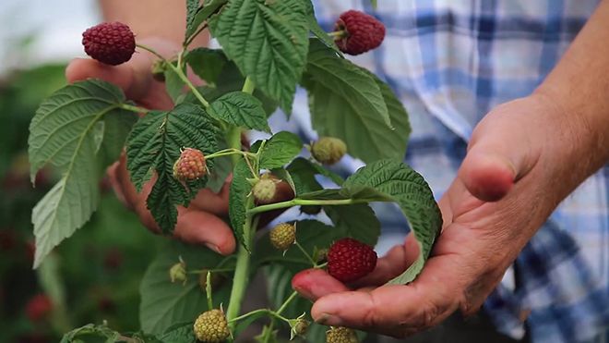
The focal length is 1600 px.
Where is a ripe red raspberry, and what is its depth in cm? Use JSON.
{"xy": [109, 42], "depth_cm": 73.2}
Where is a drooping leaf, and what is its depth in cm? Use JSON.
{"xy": [74, 155], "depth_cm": 76.8}
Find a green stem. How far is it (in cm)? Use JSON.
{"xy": [304, 203], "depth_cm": 68.9}
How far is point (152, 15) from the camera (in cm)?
98.9
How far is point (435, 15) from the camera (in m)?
0.918
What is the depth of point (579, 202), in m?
0.922
